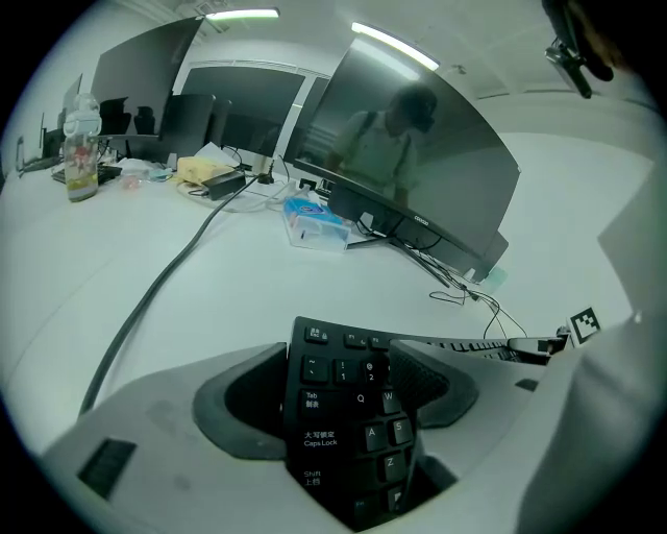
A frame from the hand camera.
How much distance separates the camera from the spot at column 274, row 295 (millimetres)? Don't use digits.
One hundred fifty-two millimetres.
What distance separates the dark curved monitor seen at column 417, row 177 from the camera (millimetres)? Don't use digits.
Two hundred ninety millimetres.
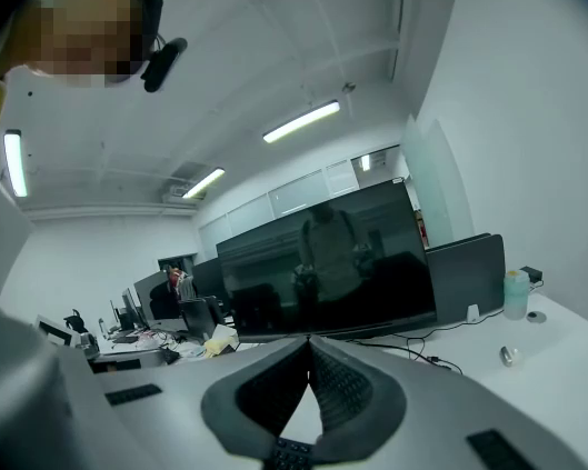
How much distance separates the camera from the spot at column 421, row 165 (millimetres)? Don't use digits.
One thousand nine hundred forty millimetres.
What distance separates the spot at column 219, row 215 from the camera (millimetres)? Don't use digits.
Three thousand nine hundred thirty-two millimetres.
